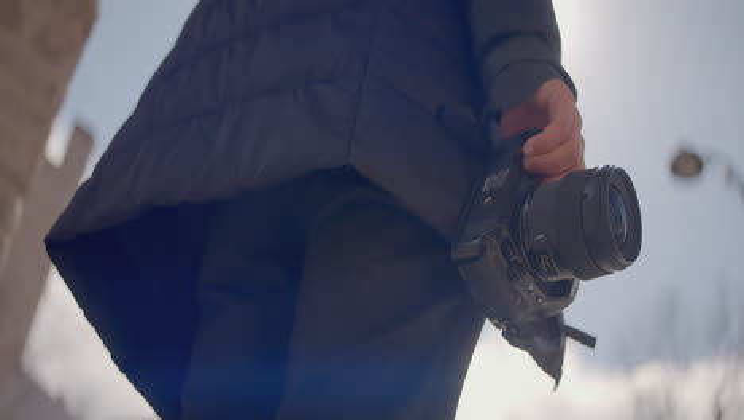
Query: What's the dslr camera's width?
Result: 14 centimeters.
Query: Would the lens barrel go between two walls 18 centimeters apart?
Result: Yes.
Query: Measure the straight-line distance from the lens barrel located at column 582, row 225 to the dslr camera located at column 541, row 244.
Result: 3 centimeters.
